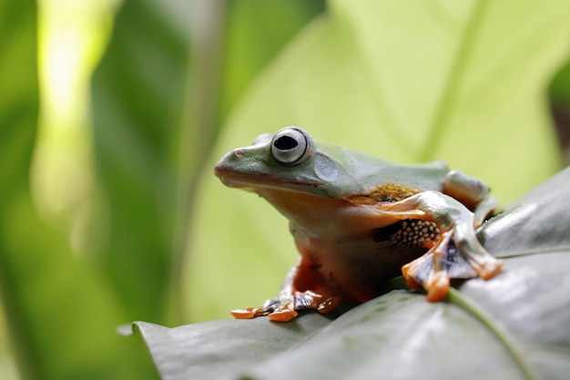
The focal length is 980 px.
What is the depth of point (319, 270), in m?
0.207
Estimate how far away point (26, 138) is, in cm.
25.7
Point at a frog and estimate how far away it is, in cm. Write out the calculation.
Location: (361, 221)
Edges: (217, 175), (501, 262)
Size in the image = √((501 − 217)² + (262 − 175)²) = 297 px
Actual size ≈ 5.9 cm
Distance from the camera = focal length × actual size / size in the image = 980 × 5.9 / 297 = 19.5 cm
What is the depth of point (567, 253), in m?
0.150
